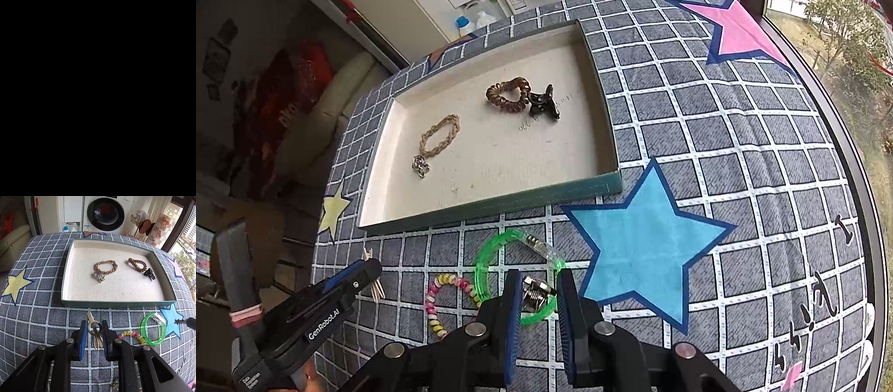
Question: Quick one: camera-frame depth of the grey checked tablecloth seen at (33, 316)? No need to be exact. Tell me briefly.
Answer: Approximately 19 centimeters.

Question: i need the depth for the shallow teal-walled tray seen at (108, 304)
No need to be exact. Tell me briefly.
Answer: About 21 centimeters.

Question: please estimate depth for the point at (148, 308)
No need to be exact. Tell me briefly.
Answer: I'd say 25 centimeters.

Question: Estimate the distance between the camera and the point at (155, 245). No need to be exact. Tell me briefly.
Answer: Close to 79 centimeters.

